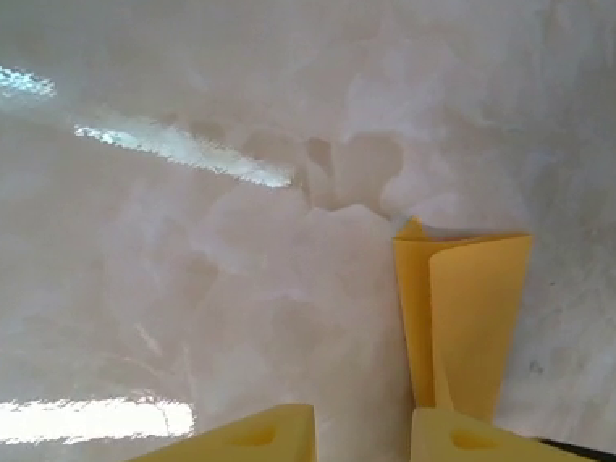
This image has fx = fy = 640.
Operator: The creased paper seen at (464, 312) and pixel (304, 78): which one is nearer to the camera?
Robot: pixel (304, 78)
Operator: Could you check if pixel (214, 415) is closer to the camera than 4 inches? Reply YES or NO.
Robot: NO
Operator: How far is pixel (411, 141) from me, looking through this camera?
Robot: around 207 millimeters
